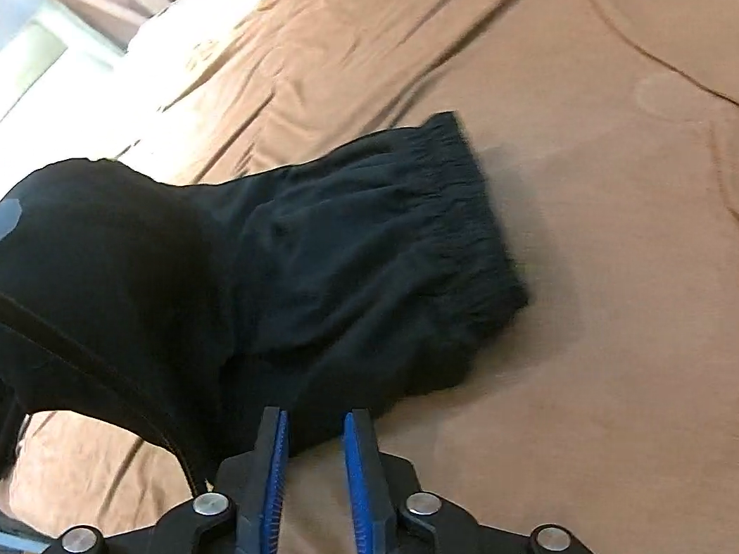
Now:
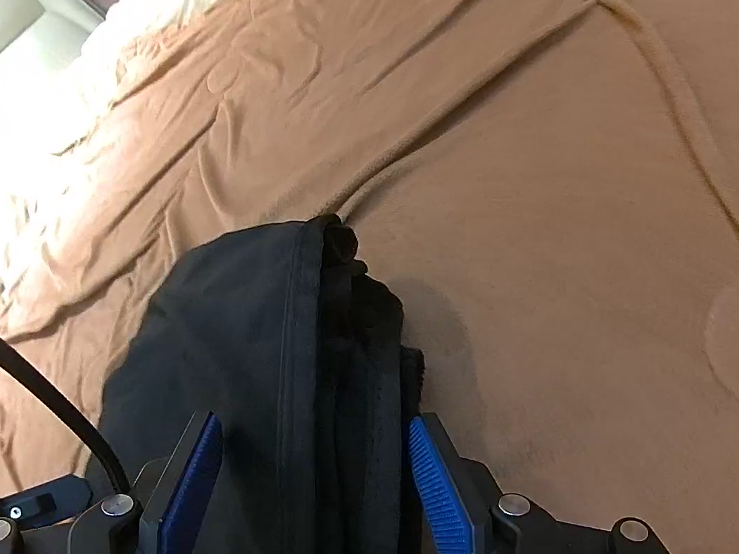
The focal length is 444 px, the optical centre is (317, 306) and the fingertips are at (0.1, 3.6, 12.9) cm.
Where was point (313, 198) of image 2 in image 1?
[377, 104]
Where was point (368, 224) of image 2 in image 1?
[420, 110]
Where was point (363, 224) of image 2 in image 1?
[416, 111]
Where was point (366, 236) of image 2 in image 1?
[424, 117]
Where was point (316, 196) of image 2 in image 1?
[379, 102]
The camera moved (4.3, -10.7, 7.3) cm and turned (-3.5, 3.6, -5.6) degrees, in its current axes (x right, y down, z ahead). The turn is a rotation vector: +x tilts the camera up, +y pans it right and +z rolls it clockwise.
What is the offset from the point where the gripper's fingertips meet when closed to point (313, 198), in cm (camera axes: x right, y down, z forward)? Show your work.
In image 1: (377, 104)
Lens distortion: too large to triangulate
Estimated depth: about 22.1 cm
Right of the camera = (x - centre x) * depth / focal length = (313 - 317) * 22.1 / 444 = -0.2 cm
Down from the camera = (y - centre y) * depth / focal length = (198 - 306) * 22.1 / 444 = -5.4 cm
From the fingertips = (right, down, depth) - fingertips = (-0.2, -5.4, 22.1) - (0.1, 3.6, 12.9) = (-0.3, -9.0, 9.2) cm
Is that point where the fingertips would close? no
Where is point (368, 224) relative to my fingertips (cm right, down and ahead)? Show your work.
In image 1: (420, 110)
Lens distortion: too large to triangulate
Estimated depth: about 19.2 cm
Right of the camera = (x - centre x) * depth / focal length = (368 - 317) * 19.2 / 444 = 2.2 cm
Down from the camera = (y - centre y) * depth / focal length = (224 - 306) * 19.2 / 444 = -3.5 cm
From the fingertips = (right, down, depth) - fingertips = (2.2, -3.5, 19.2) - (0.1, 3.6, 12.9) = (2.1, -7.1, 6.3) cm
Is that point where the fingertips would close? no
